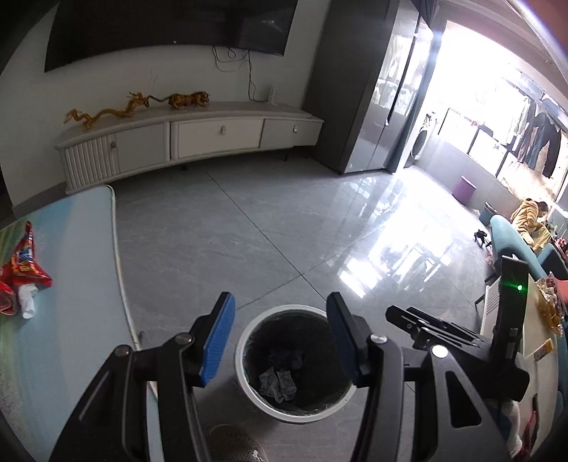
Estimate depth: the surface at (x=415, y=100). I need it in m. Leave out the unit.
1.596
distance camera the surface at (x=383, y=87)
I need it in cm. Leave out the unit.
120.4
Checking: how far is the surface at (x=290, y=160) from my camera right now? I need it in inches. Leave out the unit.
66.2
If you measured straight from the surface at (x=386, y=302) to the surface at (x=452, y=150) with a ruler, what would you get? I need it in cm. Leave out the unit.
332.2
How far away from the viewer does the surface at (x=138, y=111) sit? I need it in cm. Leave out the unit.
87.3
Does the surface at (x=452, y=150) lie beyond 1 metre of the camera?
yes
